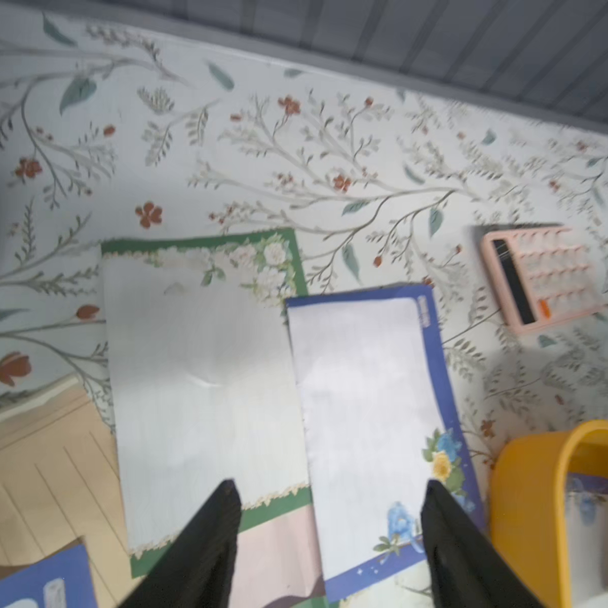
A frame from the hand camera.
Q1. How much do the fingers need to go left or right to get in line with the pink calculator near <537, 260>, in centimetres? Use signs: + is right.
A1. 19.1

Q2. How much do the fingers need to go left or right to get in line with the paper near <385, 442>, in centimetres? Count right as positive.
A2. 3.9

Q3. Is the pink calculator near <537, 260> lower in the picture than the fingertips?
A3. no

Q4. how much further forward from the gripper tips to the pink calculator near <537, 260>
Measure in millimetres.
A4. 232

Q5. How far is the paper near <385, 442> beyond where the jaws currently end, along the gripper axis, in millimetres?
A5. 105

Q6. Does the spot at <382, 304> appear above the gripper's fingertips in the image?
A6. yes

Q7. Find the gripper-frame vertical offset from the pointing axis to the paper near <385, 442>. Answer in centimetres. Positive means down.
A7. 9.5

